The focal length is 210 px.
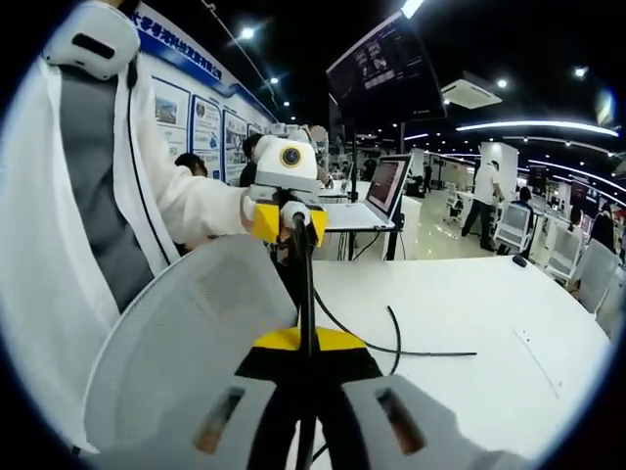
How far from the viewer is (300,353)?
3.13 inches

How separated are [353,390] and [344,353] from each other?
2.6 centimetres

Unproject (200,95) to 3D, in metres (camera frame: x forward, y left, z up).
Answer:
(1.719, 1.300, 1.627)

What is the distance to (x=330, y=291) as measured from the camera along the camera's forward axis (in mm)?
561

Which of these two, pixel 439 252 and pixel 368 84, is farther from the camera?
pixel 439 252

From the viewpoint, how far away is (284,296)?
17.62 inches

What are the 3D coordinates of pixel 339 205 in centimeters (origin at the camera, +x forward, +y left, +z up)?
(92.3, -12.5, 13.9)

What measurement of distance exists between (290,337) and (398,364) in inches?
13.43

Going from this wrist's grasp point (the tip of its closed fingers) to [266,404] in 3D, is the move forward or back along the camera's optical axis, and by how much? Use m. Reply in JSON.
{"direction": "back", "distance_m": 0.079}

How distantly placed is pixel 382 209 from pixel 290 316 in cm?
49.4

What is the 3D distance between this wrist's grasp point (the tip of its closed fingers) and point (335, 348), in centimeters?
4.3

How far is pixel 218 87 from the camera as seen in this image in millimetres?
2035

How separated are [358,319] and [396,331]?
3.74 inches

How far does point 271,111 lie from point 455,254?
15.624ft

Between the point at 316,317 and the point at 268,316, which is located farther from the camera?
the point at 316,317

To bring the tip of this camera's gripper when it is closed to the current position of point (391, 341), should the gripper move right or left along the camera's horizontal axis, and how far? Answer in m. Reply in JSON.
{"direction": "right", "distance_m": 0.164}

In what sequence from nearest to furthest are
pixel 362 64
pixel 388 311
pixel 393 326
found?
pixel 393 326 < pixel 388 311 < pixel 362 64

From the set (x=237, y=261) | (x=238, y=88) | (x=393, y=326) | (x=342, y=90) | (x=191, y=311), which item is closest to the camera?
(x=191, y=311)

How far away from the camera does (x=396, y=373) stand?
0.292 meters

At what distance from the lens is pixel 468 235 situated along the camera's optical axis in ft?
10.621

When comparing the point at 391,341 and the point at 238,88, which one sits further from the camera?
the point at 238,88

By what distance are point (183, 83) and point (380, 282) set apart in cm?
242.8

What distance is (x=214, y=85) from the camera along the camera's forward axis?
1937 millimetres

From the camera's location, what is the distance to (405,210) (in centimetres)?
198.4

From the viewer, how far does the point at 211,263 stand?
0.949 feet

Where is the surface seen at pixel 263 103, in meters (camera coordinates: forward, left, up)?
(3.706, 1.047, 2.856)

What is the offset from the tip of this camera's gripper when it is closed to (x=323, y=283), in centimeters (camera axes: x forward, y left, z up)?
(47.1, -2.8, -7.8)
